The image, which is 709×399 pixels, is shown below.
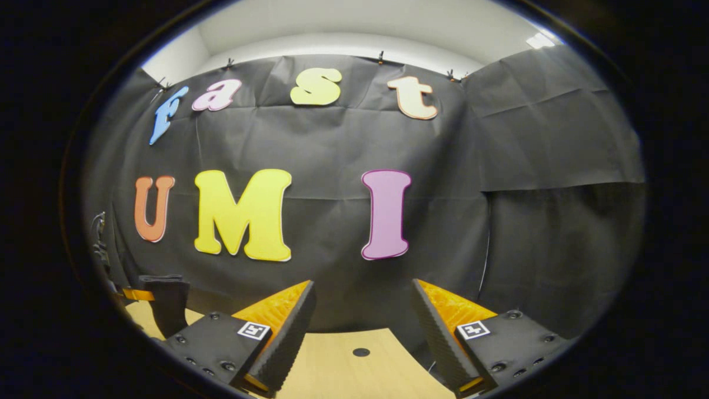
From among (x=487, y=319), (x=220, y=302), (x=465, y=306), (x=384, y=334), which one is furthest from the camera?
(x=384, y=334)

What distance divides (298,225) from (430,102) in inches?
29.90

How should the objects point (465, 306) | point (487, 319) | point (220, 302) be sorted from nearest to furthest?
point (487, 319) → point (465, 306) → point (220, 302)

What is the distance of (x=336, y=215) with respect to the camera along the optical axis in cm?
55.3

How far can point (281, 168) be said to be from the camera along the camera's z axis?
0.547 meters

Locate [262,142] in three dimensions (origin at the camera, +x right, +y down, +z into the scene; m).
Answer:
(-0.307, -0.217, 0.548)

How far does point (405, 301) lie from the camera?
1.927ft

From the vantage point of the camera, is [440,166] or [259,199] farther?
[440,166]

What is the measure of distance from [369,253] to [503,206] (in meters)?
0.574

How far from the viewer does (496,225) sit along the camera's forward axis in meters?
0.605

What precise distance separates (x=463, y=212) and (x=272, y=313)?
730 mm

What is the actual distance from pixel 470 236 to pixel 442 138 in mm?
458

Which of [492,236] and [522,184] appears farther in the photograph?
[492,236]

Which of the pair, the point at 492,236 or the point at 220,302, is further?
the point at 492,236

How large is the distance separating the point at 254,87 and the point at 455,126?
2.827 feet

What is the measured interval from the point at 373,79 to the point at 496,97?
55.7cm

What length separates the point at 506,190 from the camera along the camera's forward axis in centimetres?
55.4

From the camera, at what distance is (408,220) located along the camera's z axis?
59.7cm

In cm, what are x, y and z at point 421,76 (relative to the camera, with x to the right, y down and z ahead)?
(31.5, -68.9, 69.4)

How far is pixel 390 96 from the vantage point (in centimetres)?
66.4

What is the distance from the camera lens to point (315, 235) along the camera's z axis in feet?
1.754

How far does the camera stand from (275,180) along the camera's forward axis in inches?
21.06

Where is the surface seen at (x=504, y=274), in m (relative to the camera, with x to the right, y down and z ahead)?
(0.603, 0.339, 0.525)
